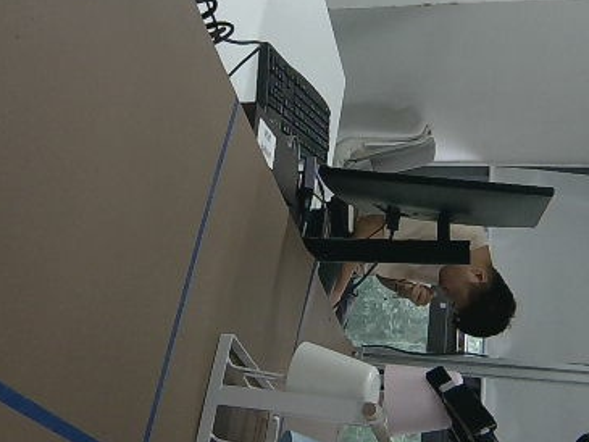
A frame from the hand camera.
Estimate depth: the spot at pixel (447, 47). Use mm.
2497 mm.
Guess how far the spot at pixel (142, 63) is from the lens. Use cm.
61 cm.
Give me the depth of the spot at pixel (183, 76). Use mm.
685 mm.
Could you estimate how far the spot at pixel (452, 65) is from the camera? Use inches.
101 in.
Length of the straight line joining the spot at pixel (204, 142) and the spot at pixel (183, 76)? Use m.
0.08 m.
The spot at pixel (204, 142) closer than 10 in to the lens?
No.
